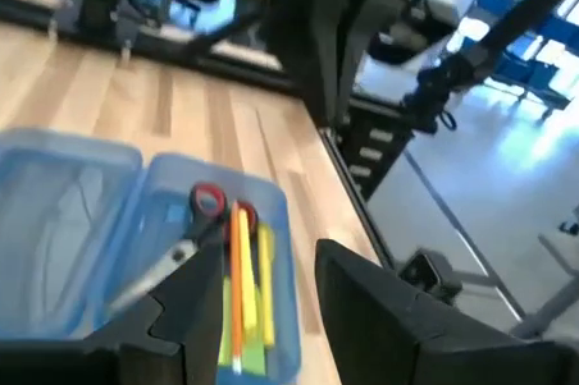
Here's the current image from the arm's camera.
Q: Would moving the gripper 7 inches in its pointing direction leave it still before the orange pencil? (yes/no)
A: Yes.
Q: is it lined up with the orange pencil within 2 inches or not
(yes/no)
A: No.
